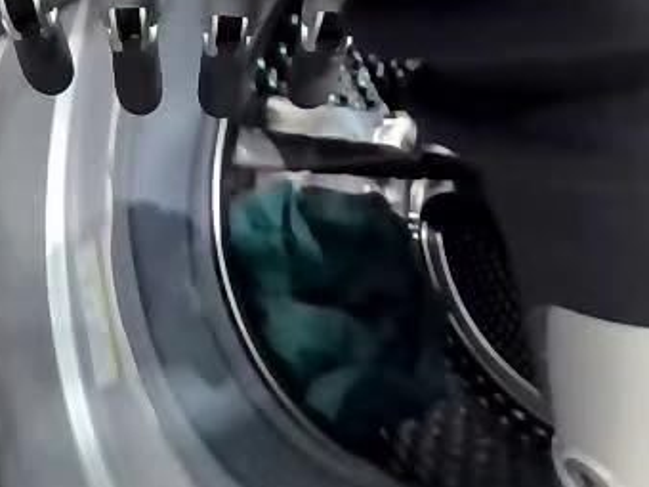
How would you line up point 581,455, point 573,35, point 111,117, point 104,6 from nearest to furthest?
point 573,35 → point 581,455 → point 104,6 → point 111,117

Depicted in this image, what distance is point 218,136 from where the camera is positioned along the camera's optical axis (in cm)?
36.5

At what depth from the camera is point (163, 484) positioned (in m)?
0.316

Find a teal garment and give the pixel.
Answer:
[327,298]

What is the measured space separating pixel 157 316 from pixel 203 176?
94 millimetres

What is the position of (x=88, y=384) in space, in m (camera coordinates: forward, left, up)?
(0.368, 0.157, -0.093)

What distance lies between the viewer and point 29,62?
0.138 metres

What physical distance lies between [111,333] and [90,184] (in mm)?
101

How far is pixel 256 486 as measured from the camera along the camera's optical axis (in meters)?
0.280

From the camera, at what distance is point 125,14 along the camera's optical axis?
0.130 metres

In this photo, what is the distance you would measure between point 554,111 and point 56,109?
15.72 inches

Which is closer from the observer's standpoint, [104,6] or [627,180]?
[627,180]

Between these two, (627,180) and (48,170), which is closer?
(627,180)

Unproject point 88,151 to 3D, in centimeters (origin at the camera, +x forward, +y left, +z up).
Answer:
(37.0, 16.4, 6.2)

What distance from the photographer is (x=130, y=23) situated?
0.133 m

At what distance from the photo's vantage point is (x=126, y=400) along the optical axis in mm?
345

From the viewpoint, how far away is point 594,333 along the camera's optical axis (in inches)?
2.74

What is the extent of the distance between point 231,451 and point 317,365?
85mm
